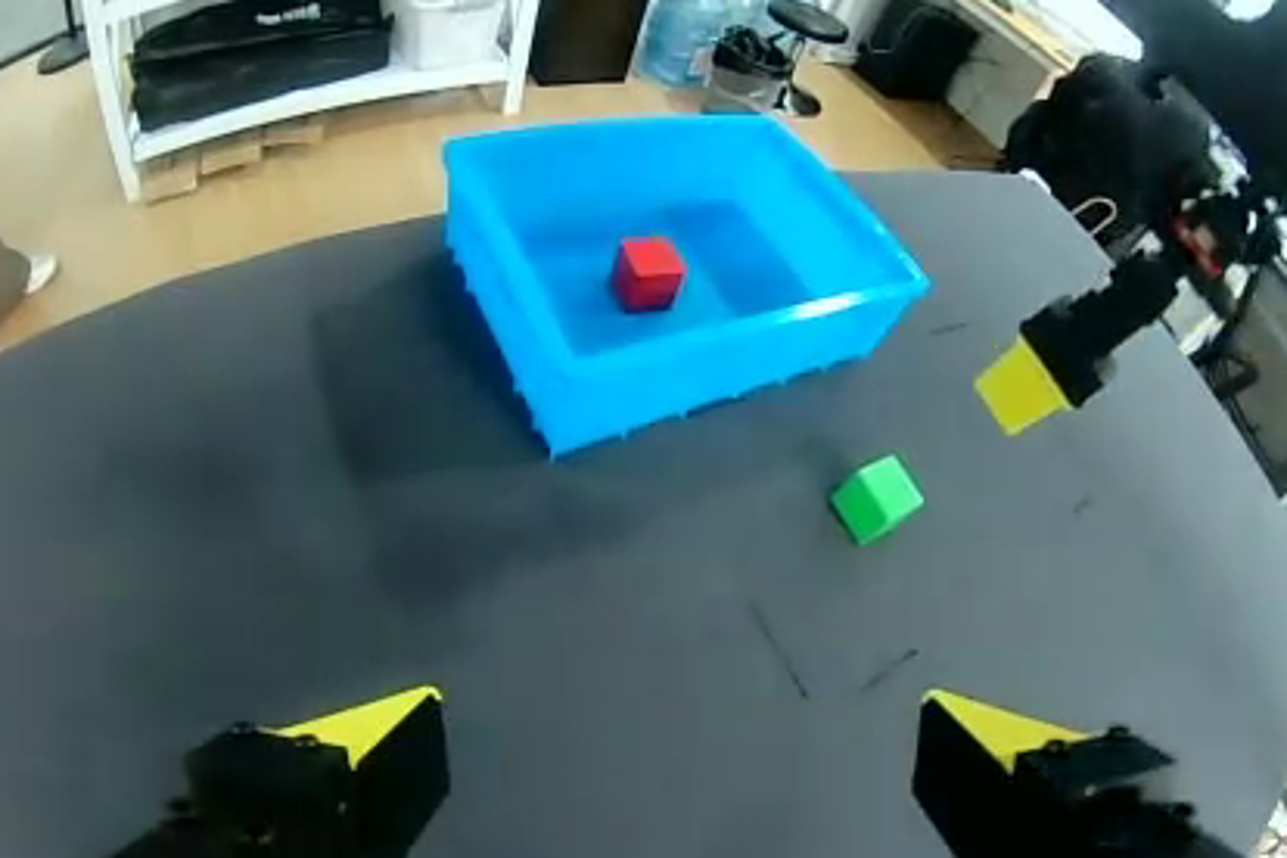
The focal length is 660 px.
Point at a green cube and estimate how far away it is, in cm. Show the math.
Pixel: (881, 495)
Edge pixels: (842, 521), (909, 476)
Span in pixels = √((909 - 842)² + (521 - 476)²) = 81 px
Physical span ≈ 4.1 cm
Distance = focal length · physical span / span in pixels = 660 · 4.1 / 81 = 33.4 cm
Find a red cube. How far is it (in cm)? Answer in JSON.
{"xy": [645, 278], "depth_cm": 33.5}
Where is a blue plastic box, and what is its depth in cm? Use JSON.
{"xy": [797, 278], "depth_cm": 41.6}
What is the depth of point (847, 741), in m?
0.267
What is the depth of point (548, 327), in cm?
24.6
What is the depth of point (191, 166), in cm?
117.8
